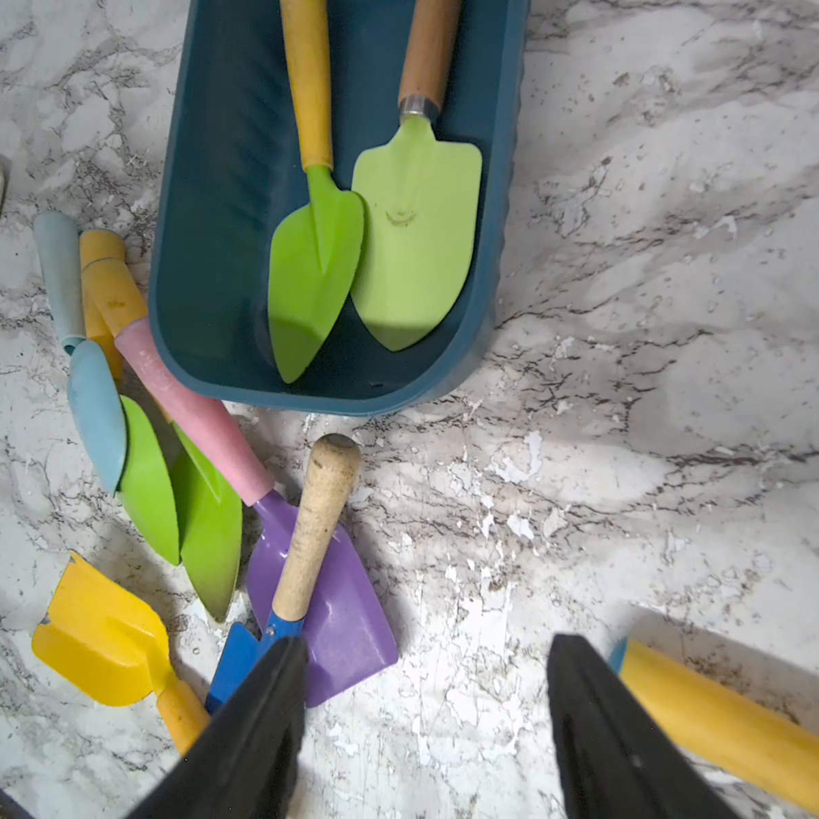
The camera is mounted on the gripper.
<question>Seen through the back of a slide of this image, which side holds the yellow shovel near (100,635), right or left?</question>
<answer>Right</answer>
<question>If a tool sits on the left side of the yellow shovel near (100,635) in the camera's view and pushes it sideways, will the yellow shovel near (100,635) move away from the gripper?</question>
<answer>No</answer>
